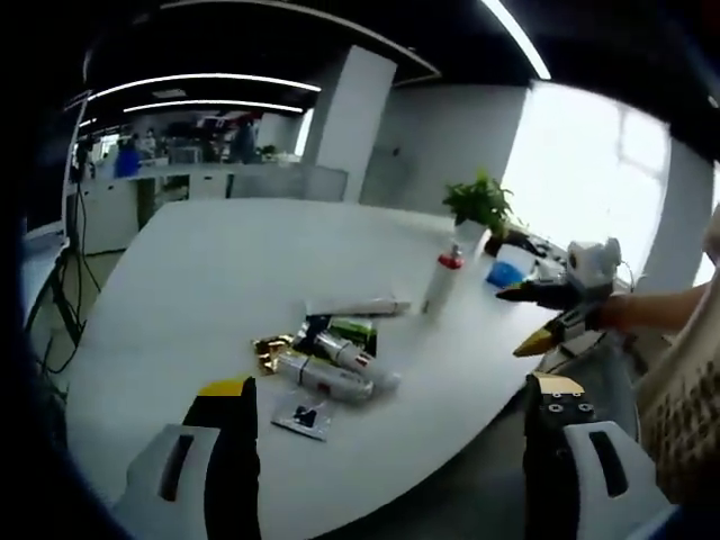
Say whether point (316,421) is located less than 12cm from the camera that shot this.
No

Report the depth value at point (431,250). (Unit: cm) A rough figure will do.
Roughly 87cm

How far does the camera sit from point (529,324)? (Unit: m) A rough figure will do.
Roughly 0.53m

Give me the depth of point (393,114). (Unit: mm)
Roughly 3045mm

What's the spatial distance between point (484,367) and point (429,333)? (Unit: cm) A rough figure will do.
Roughly 12cm

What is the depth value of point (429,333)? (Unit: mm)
Roughly 414mm

